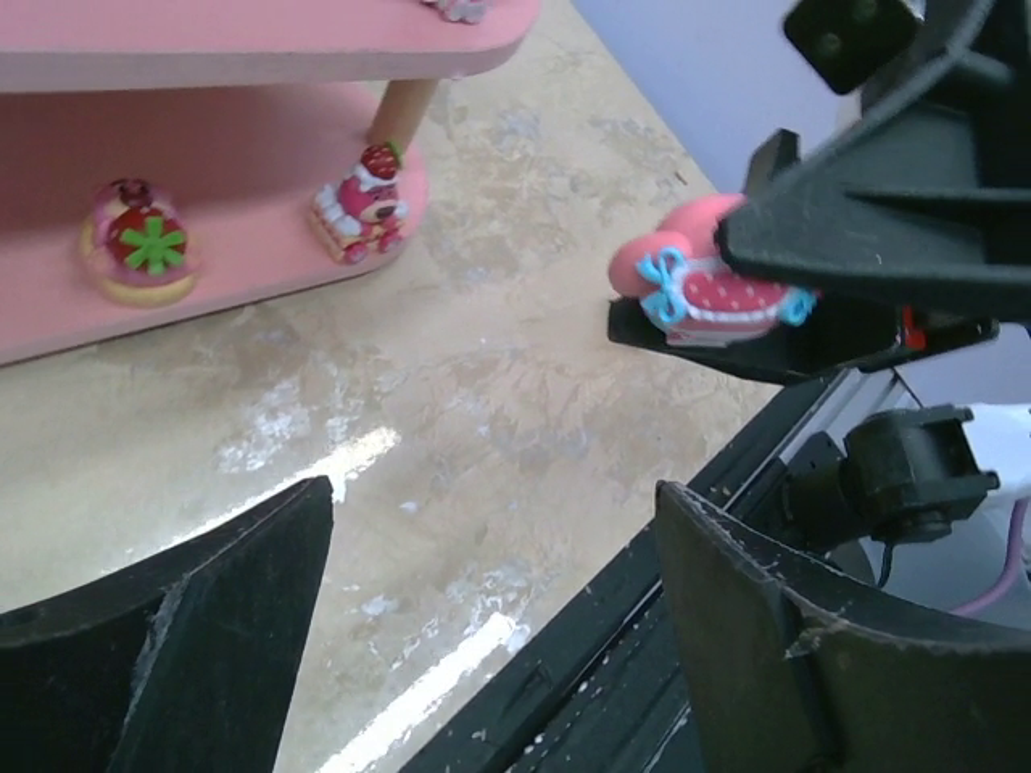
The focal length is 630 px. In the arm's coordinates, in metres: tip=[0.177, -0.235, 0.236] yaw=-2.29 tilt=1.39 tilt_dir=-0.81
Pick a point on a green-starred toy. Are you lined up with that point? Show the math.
Green-starred toy: at (142, 242)
Spot straight below the gripper: (308, 633)
Gap right in the image ~ -0.115 m
Gap up in the image ~ 0.147 m
Image right, in the arm's axes = (cos(yaw), sin(yaw)) = (cos(-2.29), sin(-2.29)) = (-0.659, -0.752)
Image up, in the arm's axes = (-sin(yaw), cos(yaw)) = (0.752, -0.659)
Move = gap right * image right + gap up * image up = -0.115 * (-0.659, -0.752) + 0.147 * (0.752, -0.659) = (0.186, -0.010) m
Target = tip + move = (0.177, -0.235) + (0.186, -0.010) = (0.363, -0.245) m
Length of the move = sqrt(0.186**2 + (-0.010)**2) = 0.186 m
Lined up (within 0.02 m)? 0.186 >= 0.02, so no
